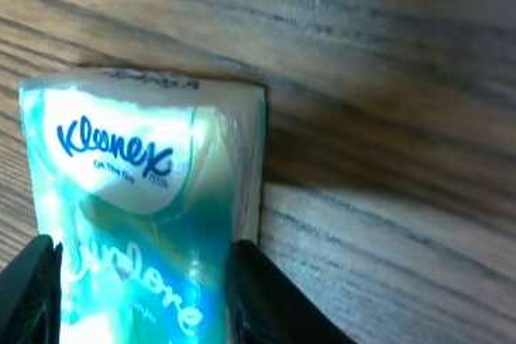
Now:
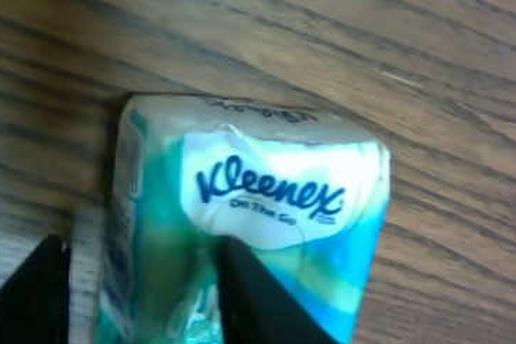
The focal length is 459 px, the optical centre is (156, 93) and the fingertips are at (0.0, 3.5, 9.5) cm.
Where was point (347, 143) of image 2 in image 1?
[185, 106]
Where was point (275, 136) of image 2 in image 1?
[116, 95]
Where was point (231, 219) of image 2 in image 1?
[95, 178]
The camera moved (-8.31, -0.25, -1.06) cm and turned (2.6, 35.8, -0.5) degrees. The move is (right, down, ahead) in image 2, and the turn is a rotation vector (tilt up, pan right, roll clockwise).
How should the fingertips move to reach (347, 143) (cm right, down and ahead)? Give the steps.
Same point in image 1: (185, 106)
Lens distortion: small
With the camera's turn undone = (185, 106) rotated by (-2.6, -35.8, 0.5) degrees = (-134, 131)
Shift in x = -134 − 347 = -481 px
Pixels from centre = -134 − 156 = -290 px
Depth = (focal length × move right − pixels from centre × move ahead) / shift = (459 × (-8.31) − (-290) × (-1.06)) / (-481) = (-3814.29 − 307.4) / (-481) = -4121.69 / (-481) = 8.6 cm
Right of the camera = (x − centre x) × depth / focal length = (347 − 156) × 8.6 / 459 = 3.6 cm
Down from the camera = (y − centre y) × depth / focal length = (143 − 93) × 8.6 / 459 = 0.9 cm
Offset = (right, down, depth) − fingertips = (3.6, 0.9, 8.6) − (0.0, 3.5, 9.5) = (3.6, -2.6, -0.9) cm
Between the fingers? no
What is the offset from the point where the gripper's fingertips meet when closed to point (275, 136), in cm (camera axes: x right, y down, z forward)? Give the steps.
Same point in image 1: (116, 95)
Lens distortion: small
With the camera's turn undone = (116, 95) rotated by (-2.6, -35.8, 0.5) degrees = (-240, 119)
Shift in x = -240 − 275 = -515 px
Pixels from centre = -240 − 156 = -396 px
Depth = (focal length × move right − pixels from centre × move ahead) / shift = (459 × (-8.31) − (-396) × (-1.06)) / (-515) = (-3814.29 − 419.76) / (-515) = -4234.05 / (-515) = 8.2 cm
Right of the camera = (x − centre x) × depth / focal length = (275 − 156) × 8.2 / 459 = 2.1 cm
Down from the camera = (y − centre y) × depth / focal length = (136 − 93) × 8.2 / 459 = 0.8 cm
Offset = (right, down, depth) − fingertips = (2.1, 0.8, 8.2) − (0.0, 3.5, 9.5) = (2.1, -2.7, -1.3) cm
Between the fingers? no
